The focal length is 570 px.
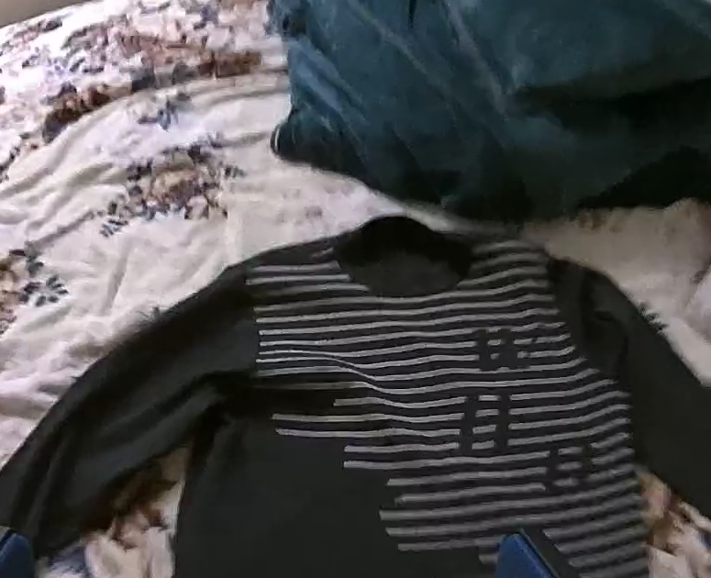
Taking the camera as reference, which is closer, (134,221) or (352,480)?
(352,480)

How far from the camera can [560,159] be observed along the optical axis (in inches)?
28.48

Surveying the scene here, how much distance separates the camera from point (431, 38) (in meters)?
0.787

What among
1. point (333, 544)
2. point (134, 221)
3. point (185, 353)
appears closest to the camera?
point (333, 544)

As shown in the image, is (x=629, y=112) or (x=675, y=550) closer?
(x=675, y=550)

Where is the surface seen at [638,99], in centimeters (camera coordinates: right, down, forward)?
(42.7, -29.0, 72.7)

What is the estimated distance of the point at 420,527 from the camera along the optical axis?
0.503 metres

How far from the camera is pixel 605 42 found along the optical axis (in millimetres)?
666

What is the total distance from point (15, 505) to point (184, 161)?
569 mm

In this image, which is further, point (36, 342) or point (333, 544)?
point (36, 342)

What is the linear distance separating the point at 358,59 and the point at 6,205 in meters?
0.606

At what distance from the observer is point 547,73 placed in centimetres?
68.6

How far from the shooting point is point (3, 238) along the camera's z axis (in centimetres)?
74.2

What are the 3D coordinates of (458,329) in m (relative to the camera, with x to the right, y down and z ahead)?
(0.119, 0.045, 0.642)

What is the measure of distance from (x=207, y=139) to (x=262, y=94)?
0.507 ft

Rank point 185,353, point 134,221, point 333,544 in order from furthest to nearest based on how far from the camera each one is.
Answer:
1. point 134,221
2. point 185,353
3. point 333,544

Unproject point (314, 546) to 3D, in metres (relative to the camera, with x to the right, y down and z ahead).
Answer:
(-0.034, 0.240, 0.487)

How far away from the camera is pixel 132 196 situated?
0.796 m

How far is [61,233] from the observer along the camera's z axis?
2.453 feet

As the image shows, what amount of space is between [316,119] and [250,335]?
0.371 metres

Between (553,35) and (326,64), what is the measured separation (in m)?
0.363

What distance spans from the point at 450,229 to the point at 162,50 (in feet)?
2.387

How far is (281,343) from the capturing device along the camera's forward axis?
62.5cm
